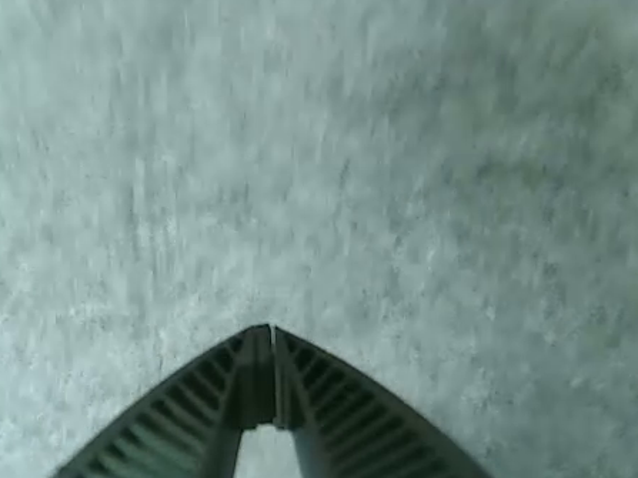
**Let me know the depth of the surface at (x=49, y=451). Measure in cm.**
It's roughly 25.8 cm from the lens.

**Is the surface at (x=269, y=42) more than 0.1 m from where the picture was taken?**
Yes.

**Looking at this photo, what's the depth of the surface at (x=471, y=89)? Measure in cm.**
Roughly 23.8 cm from the viewpoint.

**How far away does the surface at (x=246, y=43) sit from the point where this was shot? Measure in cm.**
Estimated at 23.9 cm.

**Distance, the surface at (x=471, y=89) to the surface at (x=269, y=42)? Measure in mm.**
Close to 77 mm.

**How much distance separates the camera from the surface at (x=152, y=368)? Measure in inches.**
10.0 in.

